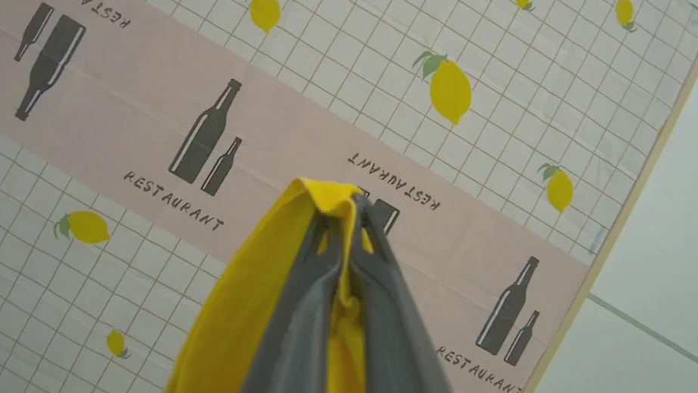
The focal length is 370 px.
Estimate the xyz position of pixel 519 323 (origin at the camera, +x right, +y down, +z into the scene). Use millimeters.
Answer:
(291, 217, 654)

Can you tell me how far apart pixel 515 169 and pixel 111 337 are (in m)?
0.718

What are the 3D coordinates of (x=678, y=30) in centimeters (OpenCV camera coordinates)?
(60.6, -30.4, 67.2)

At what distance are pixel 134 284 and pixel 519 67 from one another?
73.1cm

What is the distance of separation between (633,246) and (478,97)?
412mm

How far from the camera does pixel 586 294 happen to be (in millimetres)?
666

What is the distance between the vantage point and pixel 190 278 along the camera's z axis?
586mm

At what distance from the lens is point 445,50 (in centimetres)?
62.2

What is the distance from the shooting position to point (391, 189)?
619mm

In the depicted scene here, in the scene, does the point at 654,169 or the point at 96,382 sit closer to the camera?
the point at 96,382

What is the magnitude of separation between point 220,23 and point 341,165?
0.299 meters

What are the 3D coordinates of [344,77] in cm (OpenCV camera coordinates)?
(-0.9, -19.5, 60.2)

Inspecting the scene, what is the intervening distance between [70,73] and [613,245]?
0.955 metres

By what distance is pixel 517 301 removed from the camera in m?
0.652

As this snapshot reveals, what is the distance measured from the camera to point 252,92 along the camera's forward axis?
58.5cm

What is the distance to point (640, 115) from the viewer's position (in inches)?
26.28

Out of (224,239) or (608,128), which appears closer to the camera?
(224,239)

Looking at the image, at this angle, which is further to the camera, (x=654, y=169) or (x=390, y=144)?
(x=654, y=169)

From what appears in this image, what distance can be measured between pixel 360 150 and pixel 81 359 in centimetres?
56.0

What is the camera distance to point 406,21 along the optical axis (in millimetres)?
612

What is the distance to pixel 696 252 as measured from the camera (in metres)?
0.720
